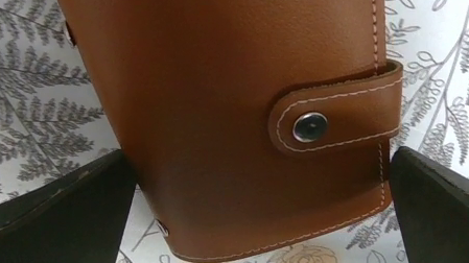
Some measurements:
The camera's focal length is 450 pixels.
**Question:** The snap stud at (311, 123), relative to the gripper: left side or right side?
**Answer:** right

